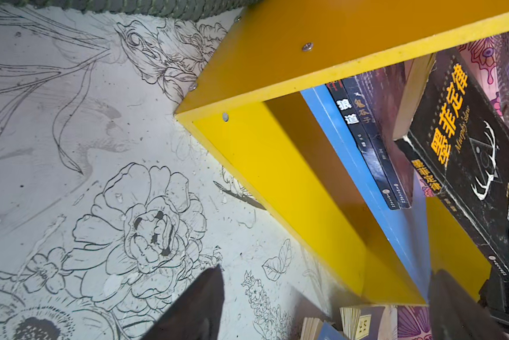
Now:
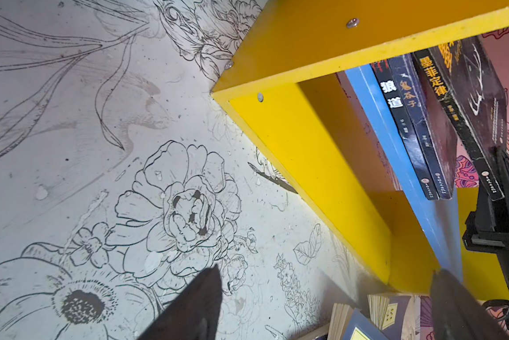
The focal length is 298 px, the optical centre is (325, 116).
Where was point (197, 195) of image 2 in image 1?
[160, 215]
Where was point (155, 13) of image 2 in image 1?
[116, 39]
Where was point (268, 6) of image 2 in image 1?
[234, 29]
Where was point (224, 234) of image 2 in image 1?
[189, 253]
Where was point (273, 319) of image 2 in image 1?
[241, 338]
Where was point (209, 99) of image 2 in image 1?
[172, 121]
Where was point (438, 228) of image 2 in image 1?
[402, 236]
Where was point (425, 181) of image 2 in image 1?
[386, 192]
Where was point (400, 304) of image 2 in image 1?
[374, 315]
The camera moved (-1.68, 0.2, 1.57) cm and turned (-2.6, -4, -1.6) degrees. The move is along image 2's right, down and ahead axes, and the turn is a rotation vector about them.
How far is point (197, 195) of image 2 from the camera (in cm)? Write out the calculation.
In image 1: (160, 215)
Lens distortion: small, but non-square pixels can throw off triangulation
Depth by eye ≈ 24.8 cm
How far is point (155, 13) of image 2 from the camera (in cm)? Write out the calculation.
In image 1: (116, 39)
Lens distortion: small, but non-square pixels can throw off triangulation
Depth by eye ≈ 23.8 cm
